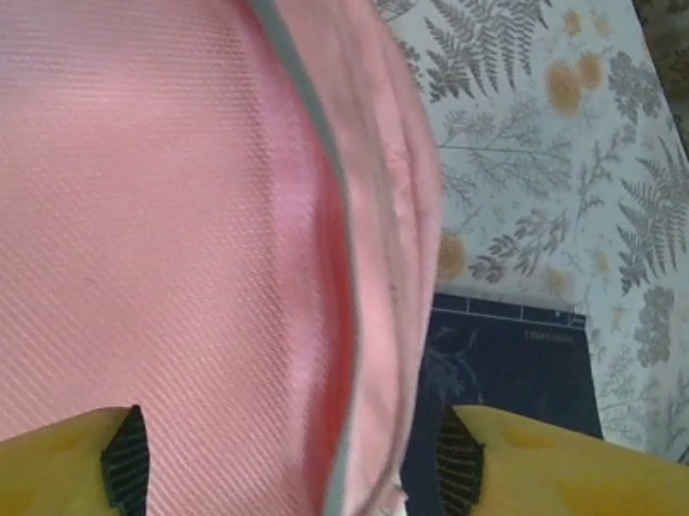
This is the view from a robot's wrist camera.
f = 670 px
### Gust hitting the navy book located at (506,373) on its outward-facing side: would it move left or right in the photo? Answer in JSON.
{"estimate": "left"}

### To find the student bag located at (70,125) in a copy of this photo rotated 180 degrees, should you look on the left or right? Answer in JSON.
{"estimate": "right"}

